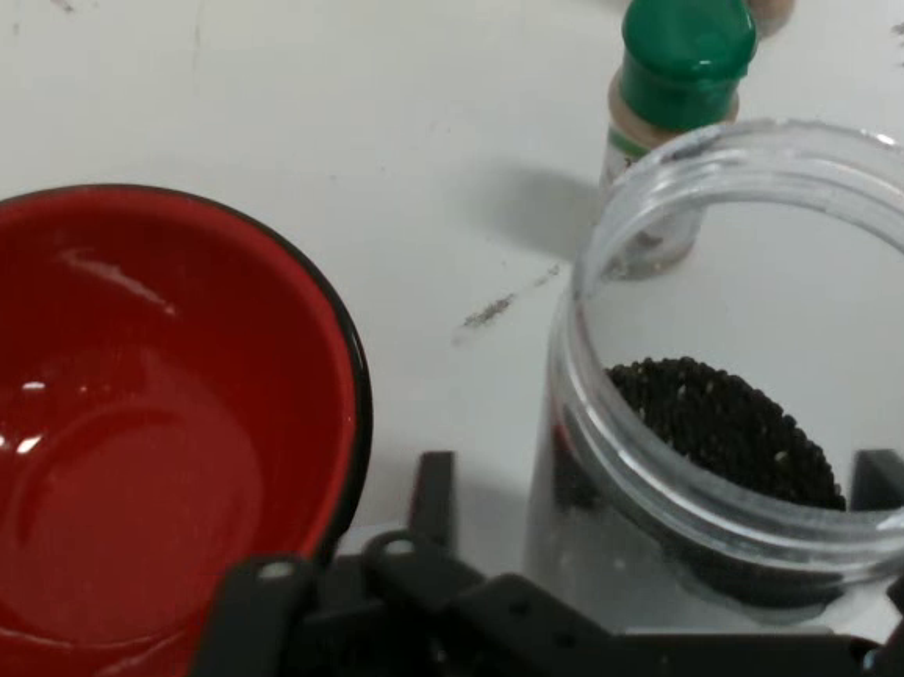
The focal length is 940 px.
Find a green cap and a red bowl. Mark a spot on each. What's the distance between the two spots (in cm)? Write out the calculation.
Green cap: at (690, 47), depth ~ 24.8 cm
Red bowl: at (185, 397), depth ~ 30.0 cm
Difference across the image ~ 17.6 cm
Depth difference = 30.0 - 24.8 = 5.2 cm
Distance = sqrt(difference across the image**2 + depth difference**2) = sqrt(17.6**2 + 5.2**2) = 18.4 cm
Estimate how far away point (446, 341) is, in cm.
32.4
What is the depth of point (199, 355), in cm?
29.9
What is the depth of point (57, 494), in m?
0.288
